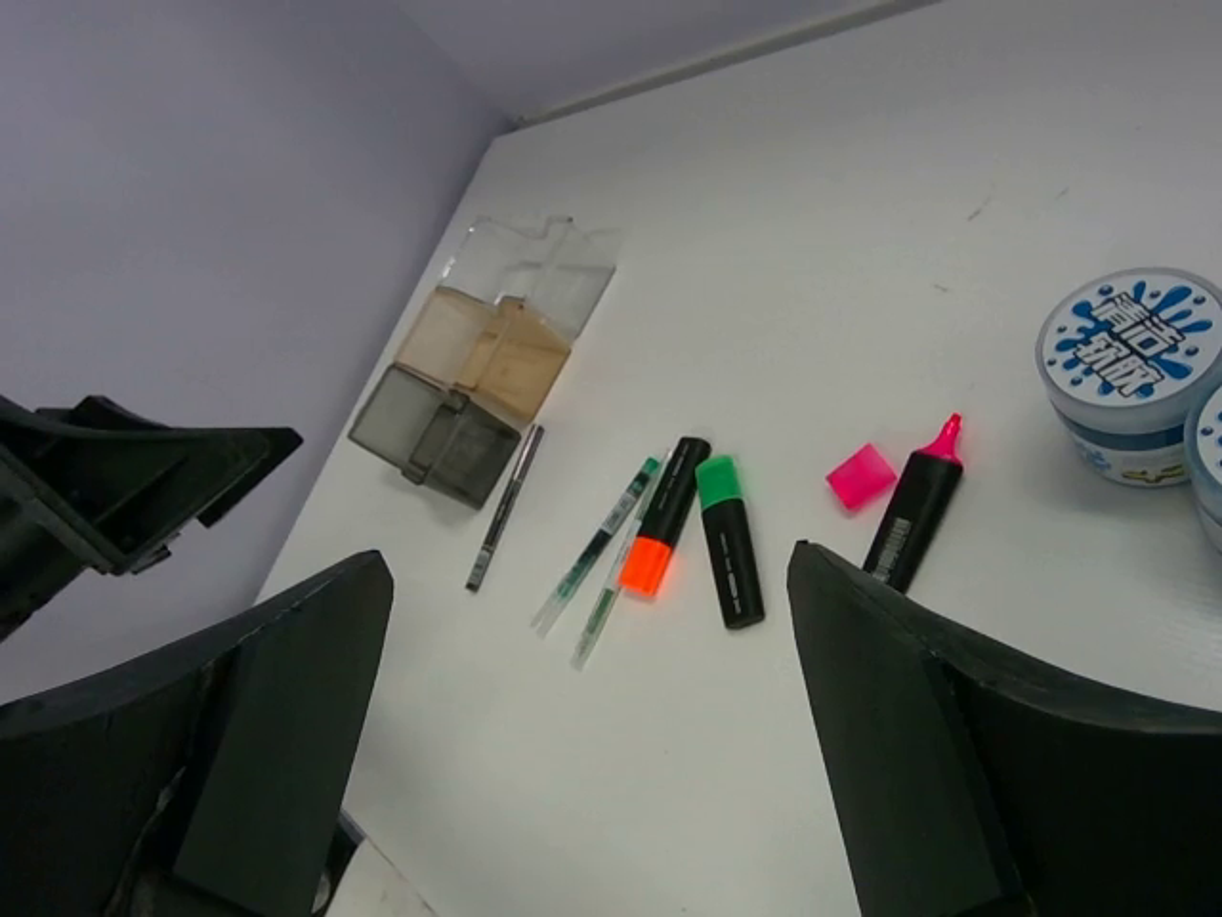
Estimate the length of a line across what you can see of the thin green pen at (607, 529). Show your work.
Physical size ≈ 14.3 cm
Endpoints: (536, 631), (657, 461)
Size in pixels = √((657 - 536)² + (631 - 461)²) = 209 px
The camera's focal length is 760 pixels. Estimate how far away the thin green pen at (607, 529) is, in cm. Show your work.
Distance from the camera = focal length · physical size / size in pixels = 760 · 14.3 / 209 = 52.0 cm
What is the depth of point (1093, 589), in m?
0.313
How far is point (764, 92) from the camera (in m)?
0.605
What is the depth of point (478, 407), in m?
0.596
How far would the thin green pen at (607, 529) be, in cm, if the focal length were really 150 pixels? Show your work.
Distance from the camera = focal length · physical size / size in pixels = 150 · 14.3 / 209 = 10.3 cm
